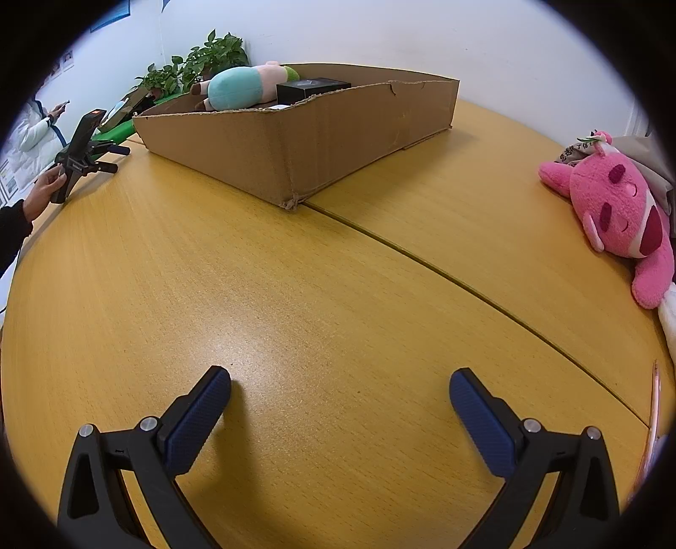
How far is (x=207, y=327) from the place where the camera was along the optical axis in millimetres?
127

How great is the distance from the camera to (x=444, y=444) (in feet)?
0.302

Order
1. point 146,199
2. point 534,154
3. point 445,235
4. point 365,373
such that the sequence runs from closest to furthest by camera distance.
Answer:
point 365,373 < point 445,235 < point 146,199 < point 534,154

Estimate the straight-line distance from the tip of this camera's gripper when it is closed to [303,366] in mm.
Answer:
22

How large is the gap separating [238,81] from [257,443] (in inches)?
20.13

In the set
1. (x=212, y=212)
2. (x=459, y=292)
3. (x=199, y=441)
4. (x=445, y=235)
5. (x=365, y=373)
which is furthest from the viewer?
(x=212, y=212)

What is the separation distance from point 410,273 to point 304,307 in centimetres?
6.4

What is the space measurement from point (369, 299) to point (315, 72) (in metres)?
0.501

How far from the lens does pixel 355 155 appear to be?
0.654 feet

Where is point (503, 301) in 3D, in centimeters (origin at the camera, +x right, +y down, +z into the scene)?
(10.1, 0.6, 13.6)

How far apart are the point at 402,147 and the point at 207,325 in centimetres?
26.5

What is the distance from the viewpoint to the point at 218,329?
12.6cm

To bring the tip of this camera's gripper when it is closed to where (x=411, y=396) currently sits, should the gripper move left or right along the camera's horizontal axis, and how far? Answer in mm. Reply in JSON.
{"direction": "right", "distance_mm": 32}

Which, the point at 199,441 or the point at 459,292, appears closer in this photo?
the point at 199,441

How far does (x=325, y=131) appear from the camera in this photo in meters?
0.154

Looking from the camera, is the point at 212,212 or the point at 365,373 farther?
the point at 212,212

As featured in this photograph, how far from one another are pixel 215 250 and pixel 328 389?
0.390ft

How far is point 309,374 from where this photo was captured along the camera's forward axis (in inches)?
4.47

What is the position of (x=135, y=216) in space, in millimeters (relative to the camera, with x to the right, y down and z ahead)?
(-211, -78, 200)

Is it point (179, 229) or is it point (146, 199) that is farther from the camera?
point (146, 199)

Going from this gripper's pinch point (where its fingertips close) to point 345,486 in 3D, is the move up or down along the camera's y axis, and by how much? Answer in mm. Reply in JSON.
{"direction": "down", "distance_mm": 42}

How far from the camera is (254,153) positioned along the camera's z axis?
0.155m

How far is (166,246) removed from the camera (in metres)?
0.168

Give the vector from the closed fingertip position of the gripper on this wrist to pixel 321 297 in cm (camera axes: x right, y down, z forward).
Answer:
(-1.0, -3.3, 1.0)

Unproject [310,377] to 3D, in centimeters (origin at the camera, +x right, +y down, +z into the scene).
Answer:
(-1.3, 3.9, 11.3)

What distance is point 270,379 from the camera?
11.2cm

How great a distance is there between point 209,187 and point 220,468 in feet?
0.771
